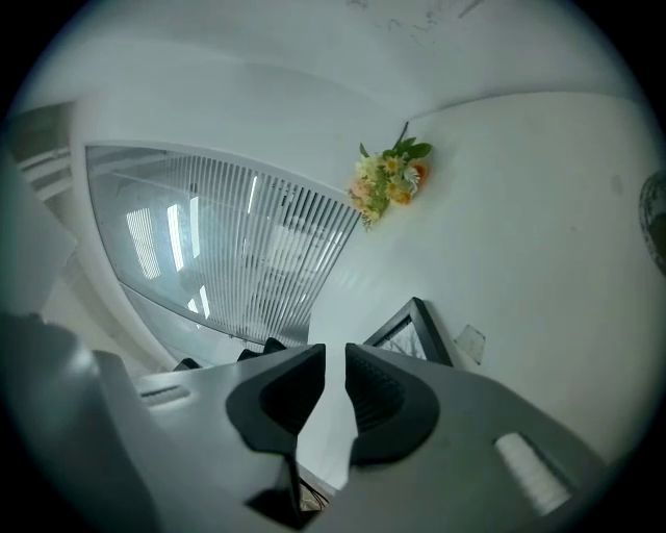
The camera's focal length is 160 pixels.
<question>From the camera's point of view, which is nearer: point (252,295) or point (310,153)?</question>
<answer>point (310,153)</answer>
<question>Is point (438,198) more remote from the camera than point (300,237)?</question>
<answer>no</answer>
<question>Give me the direct distance from point (310,153) to point (275,179). (in centimeters)</question>
<answer>14.0</answer>
<question>closer one? point (275,179) / point (401,260)</question>
<answer>point (401,260)</answer>
<question>Has point (431,284) got more than 10cm of space between it and the camera?</question>
<answer>yes</answer>
<question>Distance from point (438,198) to point (431,284)? (in centimeters)</question>
<answer>11.9</answer>
<question>How far do you reckon point (252,295) is from point (300,237)? (in centimeters)</question>
<answer>41.5</answer>
